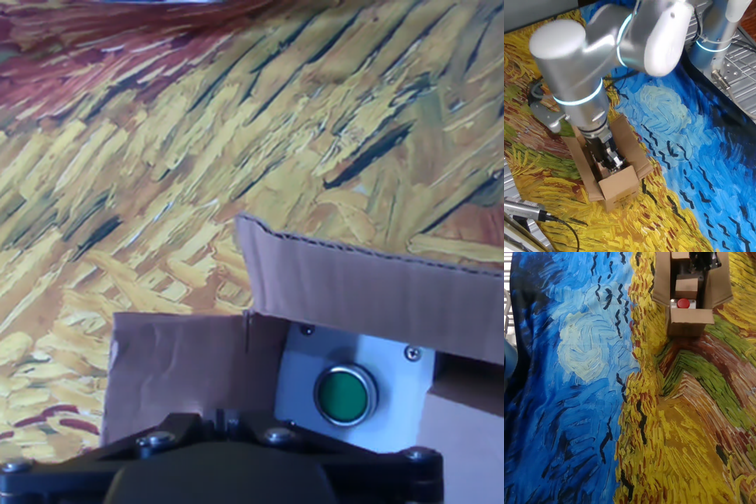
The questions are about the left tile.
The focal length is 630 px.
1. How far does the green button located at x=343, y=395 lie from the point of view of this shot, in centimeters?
30.5 centimeters.
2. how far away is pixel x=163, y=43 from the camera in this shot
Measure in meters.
0.440 meters.
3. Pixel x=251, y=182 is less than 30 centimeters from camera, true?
No.
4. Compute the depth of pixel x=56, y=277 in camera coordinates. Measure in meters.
0.467 meters.
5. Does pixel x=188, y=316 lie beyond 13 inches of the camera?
No.
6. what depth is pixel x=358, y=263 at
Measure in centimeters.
21.2 centimeters.
